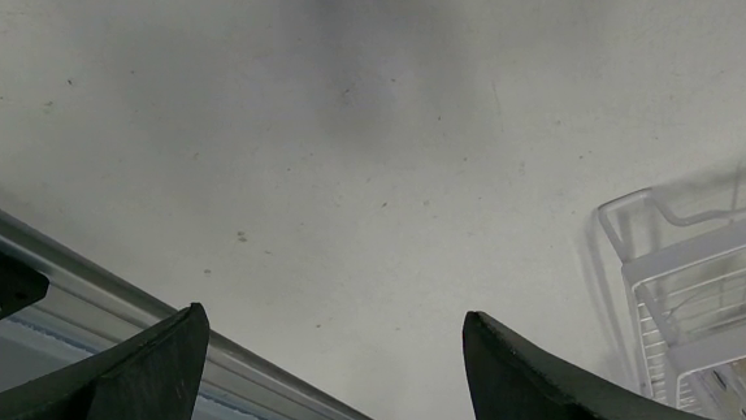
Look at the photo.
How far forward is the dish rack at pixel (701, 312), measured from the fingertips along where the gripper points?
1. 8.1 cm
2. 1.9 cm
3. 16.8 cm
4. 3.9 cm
3
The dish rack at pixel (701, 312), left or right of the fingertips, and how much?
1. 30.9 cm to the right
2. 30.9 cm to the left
1
